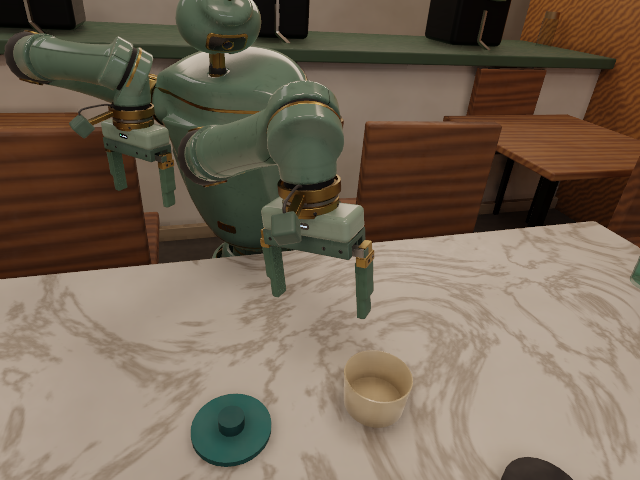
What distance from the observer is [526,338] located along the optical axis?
2.696 ft

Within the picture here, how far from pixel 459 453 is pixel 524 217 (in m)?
2.71

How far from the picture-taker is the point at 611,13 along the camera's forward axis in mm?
2626

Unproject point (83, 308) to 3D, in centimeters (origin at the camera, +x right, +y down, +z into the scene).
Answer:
(-43.5, 12.6, 81.2)

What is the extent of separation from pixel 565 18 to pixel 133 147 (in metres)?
3.22

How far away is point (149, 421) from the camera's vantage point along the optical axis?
0.62m

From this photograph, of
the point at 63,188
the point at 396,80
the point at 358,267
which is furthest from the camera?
the point at 396,80

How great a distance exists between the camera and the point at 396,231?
1.49 m

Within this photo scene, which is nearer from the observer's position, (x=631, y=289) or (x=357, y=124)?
(x=631, y=289)

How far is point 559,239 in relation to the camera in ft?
3.84

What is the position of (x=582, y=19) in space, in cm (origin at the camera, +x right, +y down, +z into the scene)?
(167.4, -140.6, 281.4)

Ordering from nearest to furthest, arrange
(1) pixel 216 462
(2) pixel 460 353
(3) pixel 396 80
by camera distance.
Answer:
(1) pixel 216 462 → (2) pixel 460 353 → (3) pixel 396 80

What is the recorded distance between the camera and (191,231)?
2.44 meters

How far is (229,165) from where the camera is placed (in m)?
0.55

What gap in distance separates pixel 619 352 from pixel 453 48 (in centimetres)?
216.7

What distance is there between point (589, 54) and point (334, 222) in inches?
119.58

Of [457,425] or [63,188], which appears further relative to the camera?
[63,188]

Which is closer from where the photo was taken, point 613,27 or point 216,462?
point 216,462

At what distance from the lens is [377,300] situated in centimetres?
89.1

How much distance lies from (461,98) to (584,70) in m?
0.84

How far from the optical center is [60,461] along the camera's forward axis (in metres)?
0.56

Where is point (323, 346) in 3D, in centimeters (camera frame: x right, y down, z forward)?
(0.6, 18.5, 76.9)

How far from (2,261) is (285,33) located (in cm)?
170.5
